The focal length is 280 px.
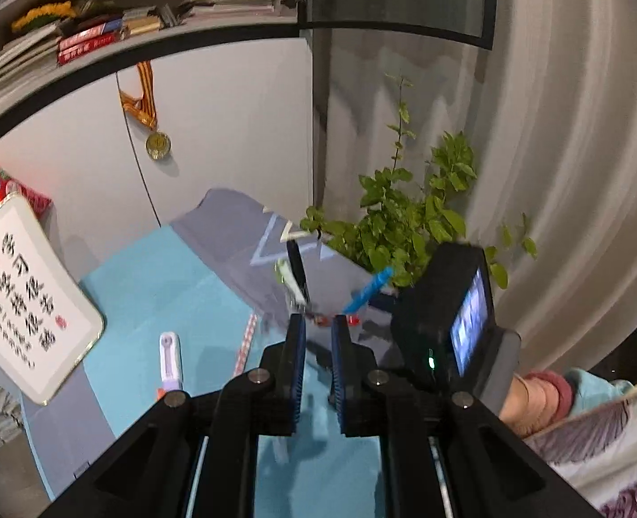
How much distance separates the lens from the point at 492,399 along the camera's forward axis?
5.07 inches

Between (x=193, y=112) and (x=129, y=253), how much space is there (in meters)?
0.35

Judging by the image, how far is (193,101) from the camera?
508 millimetres

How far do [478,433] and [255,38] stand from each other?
790 mm

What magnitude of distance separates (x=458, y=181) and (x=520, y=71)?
31.8 cm

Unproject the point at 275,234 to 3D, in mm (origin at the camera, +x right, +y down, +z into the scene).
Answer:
(-69, -40, 440)

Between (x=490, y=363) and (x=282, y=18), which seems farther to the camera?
(x=282, y=18)

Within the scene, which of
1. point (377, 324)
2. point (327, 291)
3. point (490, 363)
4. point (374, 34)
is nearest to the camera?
point (490, 363)

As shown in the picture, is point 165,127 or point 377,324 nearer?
point 377,324

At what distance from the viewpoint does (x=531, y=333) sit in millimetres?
649

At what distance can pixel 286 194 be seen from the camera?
895 mm

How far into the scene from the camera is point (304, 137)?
81.0cm

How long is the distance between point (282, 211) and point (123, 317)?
2.224ft

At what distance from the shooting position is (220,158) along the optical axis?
0.65 metres

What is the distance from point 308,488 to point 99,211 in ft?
2.14

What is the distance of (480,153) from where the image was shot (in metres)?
0.55

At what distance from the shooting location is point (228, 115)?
0.59 metres

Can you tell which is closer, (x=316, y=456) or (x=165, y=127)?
(x=316, y=456)

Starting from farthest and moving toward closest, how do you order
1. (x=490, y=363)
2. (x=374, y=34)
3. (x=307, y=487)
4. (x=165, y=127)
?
(x=374, y=34) → (x=165, y=127) → (x=307, y=487) → (x=490, y=363)

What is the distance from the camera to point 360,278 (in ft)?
1.24

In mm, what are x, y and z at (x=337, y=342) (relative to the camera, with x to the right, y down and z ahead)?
(7, 32, 101)

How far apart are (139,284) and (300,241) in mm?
268

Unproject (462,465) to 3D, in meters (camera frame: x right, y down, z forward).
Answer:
(0.035, 0.050, 0.046)
